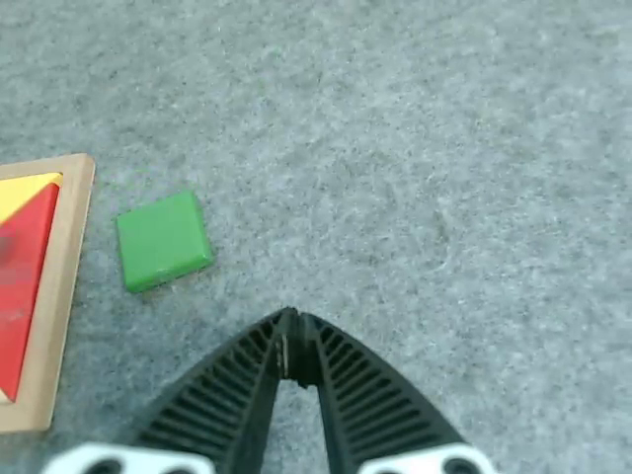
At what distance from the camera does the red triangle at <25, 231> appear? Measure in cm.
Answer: Close to 19 cm.
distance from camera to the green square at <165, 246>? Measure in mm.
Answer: About 182 mm from the camera.
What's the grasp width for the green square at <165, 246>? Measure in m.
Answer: My estimate is 0.03 m.
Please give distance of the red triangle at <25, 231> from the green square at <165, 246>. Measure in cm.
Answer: roughly 7 cm
